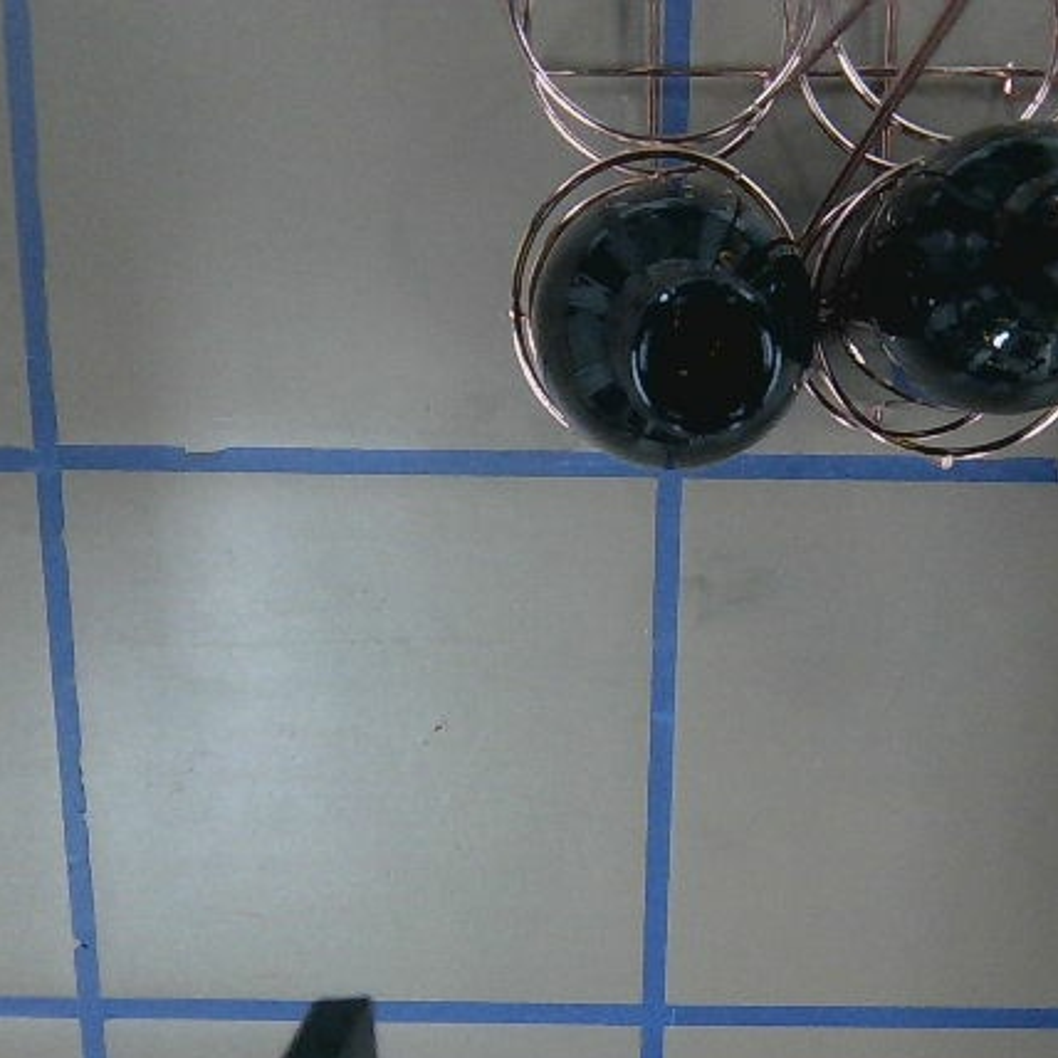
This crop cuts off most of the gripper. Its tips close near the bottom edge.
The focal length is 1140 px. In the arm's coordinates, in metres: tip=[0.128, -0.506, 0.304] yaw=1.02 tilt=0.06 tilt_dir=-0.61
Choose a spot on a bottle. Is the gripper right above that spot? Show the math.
Bottle: pixel (999, 258)
Where the gripper would land: (667, 625)
Error right in the image ≈ 0.072 m
Error up in the image ≈ 0.117 m
Image right, in the arm's axes = (cos(yaw), sin(yaw)) = (cos(1.02), sin(1.02)) = (0.523, 0.852)
Image up, in the arm's axes = (-sin(yaw), cos(yaw)) = (-0.852, 0.523)
Move = error right × image right + error up × image up = 0.072 × (0.523, 0.852) + 0.117 × (-0.852, 0.523) = (-0.062, 0.123) m
Target = tip + move = (0.128, -0.506) + (-0.062, 0.123) = (0.066, -0.383) m
Length of the move = √((-0.062)² + 0.123²) = 0.138 m
Lined up (within 0.02 m)? 0.138 ≥ 0.02, so no
